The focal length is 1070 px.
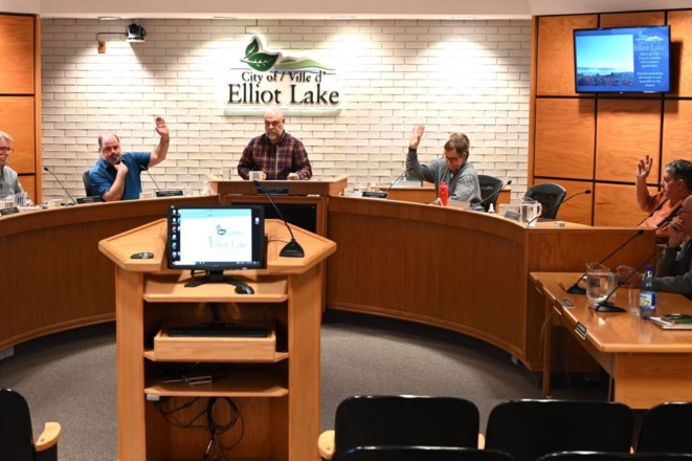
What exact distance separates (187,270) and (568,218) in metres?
6.08

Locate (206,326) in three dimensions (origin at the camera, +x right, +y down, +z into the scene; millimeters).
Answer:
(-617, 424, 4756)

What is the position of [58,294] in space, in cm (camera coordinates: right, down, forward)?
(-204, 46, 755)

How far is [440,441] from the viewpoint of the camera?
3651 mm

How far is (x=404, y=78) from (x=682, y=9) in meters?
3.19

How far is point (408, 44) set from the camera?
37.6ft

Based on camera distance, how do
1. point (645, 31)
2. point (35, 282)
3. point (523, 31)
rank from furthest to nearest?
point (523, 31) > point (645, 31) > point (35, 282)

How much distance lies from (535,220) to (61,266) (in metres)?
3.31

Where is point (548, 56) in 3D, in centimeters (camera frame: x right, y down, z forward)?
(192, -166, 1024)

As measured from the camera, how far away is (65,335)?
777 centimetres

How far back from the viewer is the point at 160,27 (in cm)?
1154

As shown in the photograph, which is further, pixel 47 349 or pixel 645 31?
pixel 645 31

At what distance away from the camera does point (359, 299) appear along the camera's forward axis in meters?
8.33

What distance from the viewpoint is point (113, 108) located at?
1164cm

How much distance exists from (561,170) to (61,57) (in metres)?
5.50

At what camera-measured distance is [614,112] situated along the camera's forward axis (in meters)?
9.85

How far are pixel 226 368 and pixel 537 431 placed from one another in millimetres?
1825

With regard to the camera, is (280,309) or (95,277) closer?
(280,309)

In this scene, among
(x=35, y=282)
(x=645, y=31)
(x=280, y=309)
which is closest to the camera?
(x=280, y=309)

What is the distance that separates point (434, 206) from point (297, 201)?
110 cm

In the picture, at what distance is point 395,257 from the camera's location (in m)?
8.11

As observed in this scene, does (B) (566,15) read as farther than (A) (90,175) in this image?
Yes

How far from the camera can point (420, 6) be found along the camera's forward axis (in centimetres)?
1040
